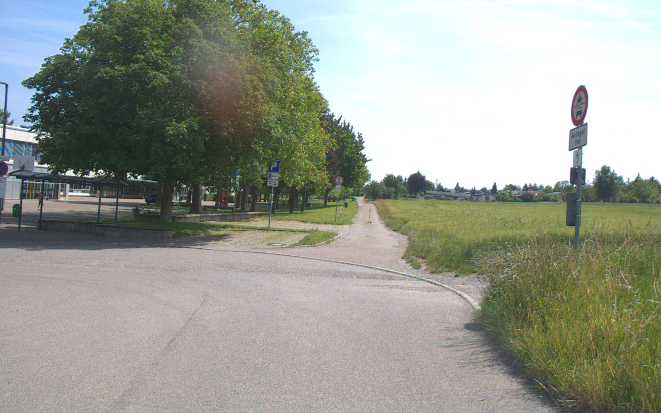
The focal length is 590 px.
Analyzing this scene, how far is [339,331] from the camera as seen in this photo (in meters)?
7.58

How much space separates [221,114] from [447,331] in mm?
19547

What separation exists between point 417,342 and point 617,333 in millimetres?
2589

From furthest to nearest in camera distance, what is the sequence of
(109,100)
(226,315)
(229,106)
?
1. (229,106)
2. (109,100)
3. (226,315)

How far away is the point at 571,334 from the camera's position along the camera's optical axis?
511 centimetres

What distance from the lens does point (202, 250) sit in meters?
21.9

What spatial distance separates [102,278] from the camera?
42.3 feet

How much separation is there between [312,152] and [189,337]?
143 ft

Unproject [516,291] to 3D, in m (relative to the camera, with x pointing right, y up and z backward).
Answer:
(2.23, -0.97, -7.09)

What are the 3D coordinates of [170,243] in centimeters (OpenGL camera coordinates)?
(-641, -140, -2365)

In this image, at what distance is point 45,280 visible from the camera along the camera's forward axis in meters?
12.4

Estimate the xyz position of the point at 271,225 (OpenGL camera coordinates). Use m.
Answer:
(-3.44, -1.09, -34.72)

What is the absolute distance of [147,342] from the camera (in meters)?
6.81

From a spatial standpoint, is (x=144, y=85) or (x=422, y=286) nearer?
(x=422, y=286)

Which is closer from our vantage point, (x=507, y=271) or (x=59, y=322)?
(x=507, y=271)

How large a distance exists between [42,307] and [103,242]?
15234 millimetres

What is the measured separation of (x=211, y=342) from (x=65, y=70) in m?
21.8

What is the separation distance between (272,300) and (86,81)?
2131 cm

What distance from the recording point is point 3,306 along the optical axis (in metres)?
9.25

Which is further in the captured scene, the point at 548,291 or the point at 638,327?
the point at 548,291

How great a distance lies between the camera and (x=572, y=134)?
9.18 m

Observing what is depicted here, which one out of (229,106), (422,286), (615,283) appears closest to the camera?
(615,283)

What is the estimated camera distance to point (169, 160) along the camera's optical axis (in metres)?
25.5
